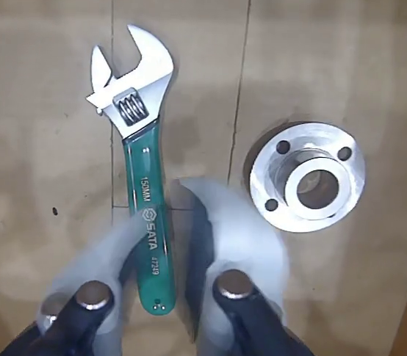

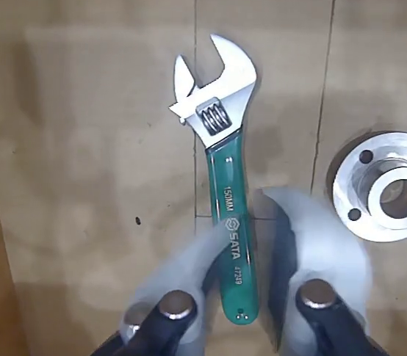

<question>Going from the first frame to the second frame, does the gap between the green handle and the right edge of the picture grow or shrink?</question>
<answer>shrink</answer>
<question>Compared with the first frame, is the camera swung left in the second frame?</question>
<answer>yes</answer>
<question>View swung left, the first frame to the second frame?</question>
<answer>yes</answer>
